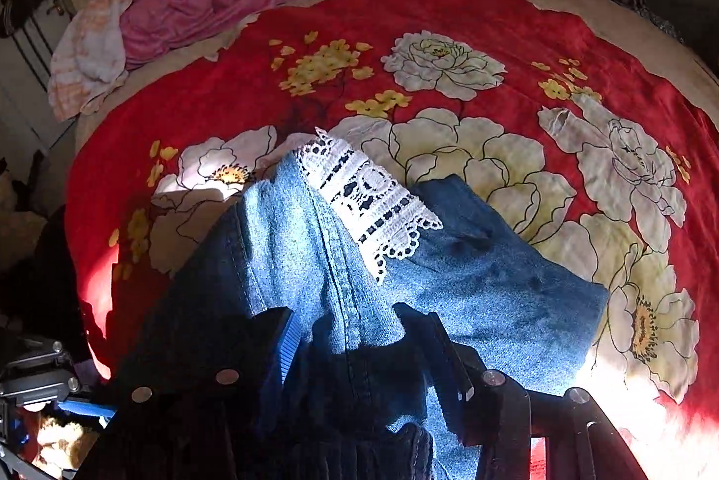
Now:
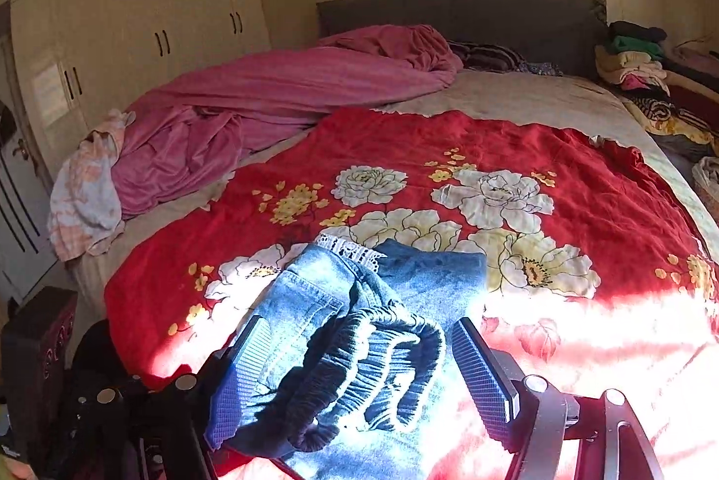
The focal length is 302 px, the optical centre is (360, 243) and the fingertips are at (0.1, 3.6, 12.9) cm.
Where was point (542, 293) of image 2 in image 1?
[640, 376]
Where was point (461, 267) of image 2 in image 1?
[569, 314]
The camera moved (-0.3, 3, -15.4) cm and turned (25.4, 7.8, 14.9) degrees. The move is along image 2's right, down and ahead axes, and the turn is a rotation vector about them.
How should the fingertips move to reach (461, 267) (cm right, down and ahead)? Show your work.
In image 1: (569, 314)
Lens distortion: large, but it has little effect on this depth
Without the rotation = (569, 314) rotated by (-25.4, -7.8, -14.9) degrees = (573, 404)
Shift in y = 404 - 267 = 137 px
Pixels from centre = 404 - 243 = 161 px
Depth = (focal length · move down - pixels from centre · move ahead) / shift = (302 · 3 - 161 · (-15.4)) / 137 = (906 - (-2479.4)) / 137 = 3385.4 / 137 = 24.7 cm
Right of the camera ≈ 8.6 cm
Down from the camera ≈ 2.0 cm
From the fingertips = (right, down, depth) - fingertips = (8.6, 2.0, 24.7) - (0.1, 3.6, 12.9) = (8.5, -1.6, 11.8) cm
Between the fingers? no
